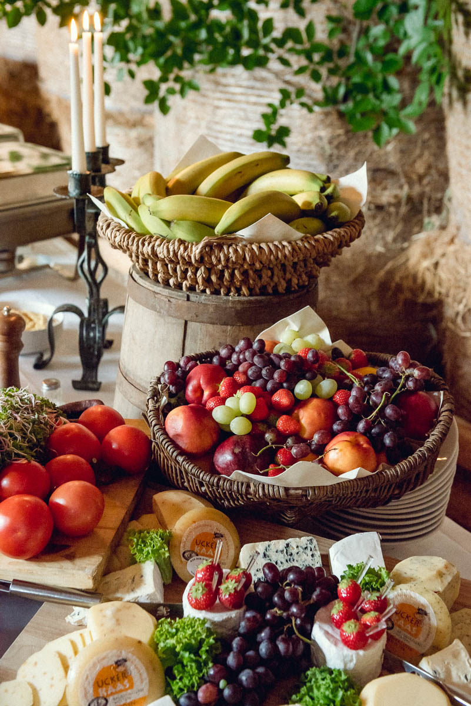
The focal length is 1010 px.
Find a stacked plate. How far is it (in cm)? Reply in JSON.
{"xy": [404, 509], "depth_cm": 139.6}
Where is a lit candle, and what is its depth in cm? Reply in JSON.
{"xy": [75, 106], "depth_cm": 173.1}
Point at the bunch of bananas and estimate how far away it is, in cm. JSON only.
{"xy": [229, 198], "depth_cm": 169.5}
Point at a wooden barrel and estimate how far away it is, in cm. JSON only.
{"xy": [187, 329], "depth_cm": 154.4}
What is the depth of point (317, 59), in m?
2.201
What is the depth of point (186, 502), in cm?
136.7
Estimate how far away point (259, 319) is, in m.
1.537
